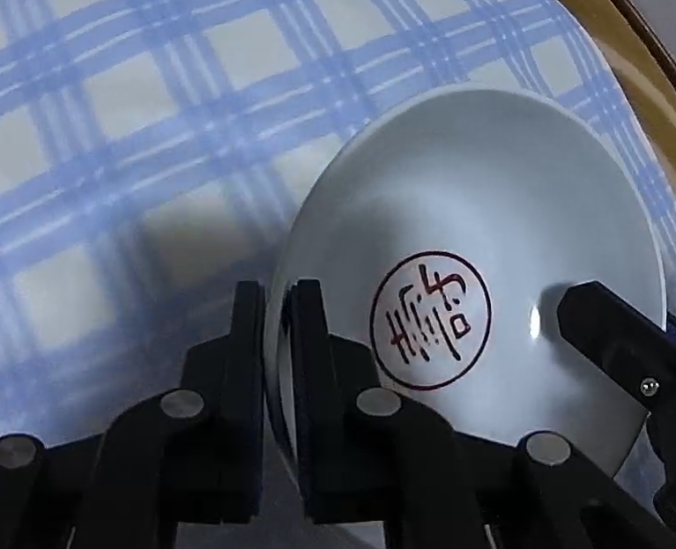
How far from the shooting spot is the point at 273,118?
19.3 centimetres

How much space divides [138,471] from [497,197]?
120 millimetres

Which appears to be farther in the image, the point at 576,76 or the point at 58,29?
the point at 576,76

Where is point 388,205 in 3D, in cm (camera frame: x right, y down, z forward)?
(1.3, -1.8, 14.4)

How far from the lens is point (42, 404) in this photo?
0.502ft

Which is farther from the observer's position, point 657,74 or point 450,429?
point 657,74

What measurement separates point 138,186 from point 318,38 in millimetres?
95

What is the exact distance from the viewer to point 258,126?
0.628 ft

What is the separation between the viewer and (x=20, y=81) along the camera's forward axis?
168mm

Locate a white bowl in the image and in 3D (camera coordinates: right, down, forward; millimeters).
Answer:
(471, 236), at (39, -10, 156)

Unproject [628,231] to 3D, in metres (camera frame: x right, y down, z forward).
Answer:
(0.083, -0.008, 0.139)

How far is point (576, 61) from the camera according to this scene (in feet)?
0.846

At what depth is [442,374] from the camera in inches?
6.27

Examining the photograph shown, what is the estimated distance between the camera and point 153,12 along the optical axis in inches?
7.29

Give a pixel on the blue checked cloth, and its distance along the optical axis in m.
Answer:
(4,77), 0.166 m

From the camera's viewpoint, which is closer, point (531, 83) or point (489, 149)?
point (489, 149)

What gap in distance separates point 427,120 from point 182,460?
92 millimetres

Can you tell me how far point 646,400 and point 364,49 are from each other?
0.557ft

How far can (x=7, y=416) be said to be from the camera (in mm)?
148
